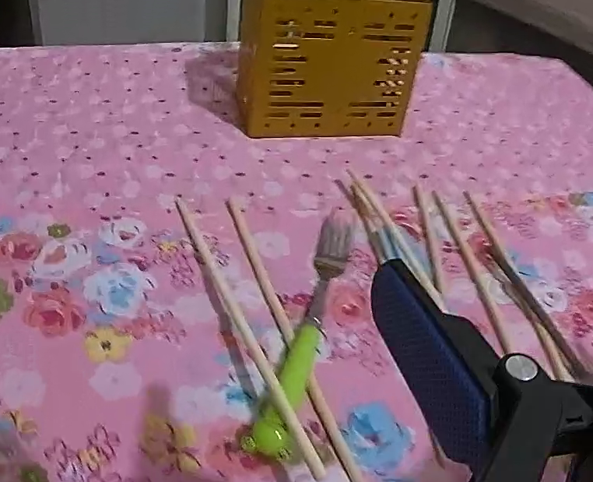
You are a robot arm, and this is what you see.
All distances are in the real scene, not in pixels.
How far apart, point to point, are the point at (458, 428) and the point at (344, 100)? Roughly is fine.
36 cm
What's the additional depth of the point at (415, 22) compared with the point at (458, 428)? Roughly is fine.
29 cm
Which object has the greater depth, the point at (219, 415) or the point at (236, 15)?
the point at (236, 15)
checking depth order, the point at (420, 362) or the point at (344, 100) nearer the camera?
the point at (420, 362)
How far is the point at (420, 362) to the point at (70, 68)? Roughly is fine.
48 cm
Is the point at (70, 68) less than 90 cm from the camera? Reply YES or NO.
YES
